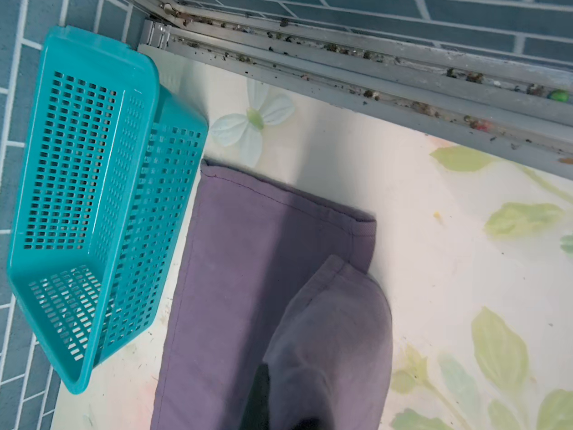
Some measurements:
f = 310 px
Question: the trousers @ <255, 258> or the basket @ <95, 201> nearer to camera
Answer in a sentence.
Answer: The trousers sits closer.

